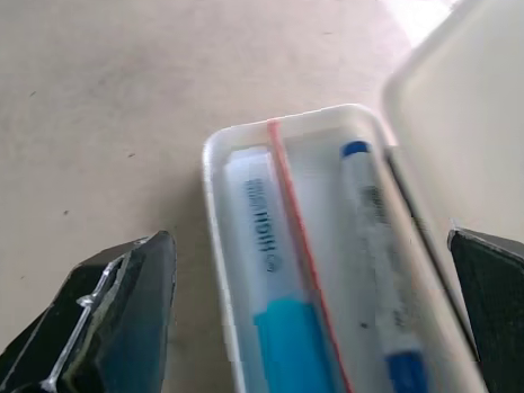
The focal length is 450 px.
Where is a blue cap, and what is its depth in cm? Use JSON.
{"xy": [406, 367], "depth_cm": 16.0}
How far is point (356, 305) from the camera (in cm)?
17.4
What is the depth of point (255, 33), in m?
0.273
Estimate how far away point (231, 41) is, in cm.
27.1
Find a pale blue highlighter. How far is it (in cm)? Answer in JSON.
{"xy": [295, 363], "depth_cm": 16.1}
